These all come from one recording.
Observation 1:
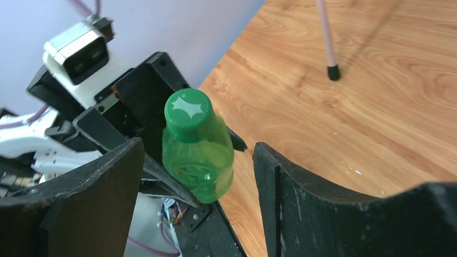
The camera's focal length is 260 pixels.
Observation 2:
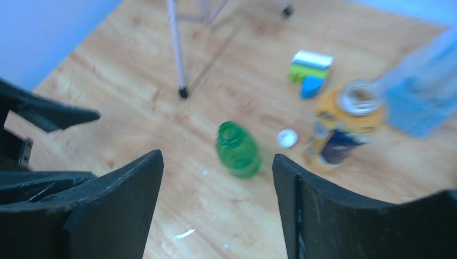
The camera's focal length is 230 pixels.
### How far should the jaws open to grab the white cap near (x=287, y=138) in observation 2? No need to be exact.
3 centimetres wide.

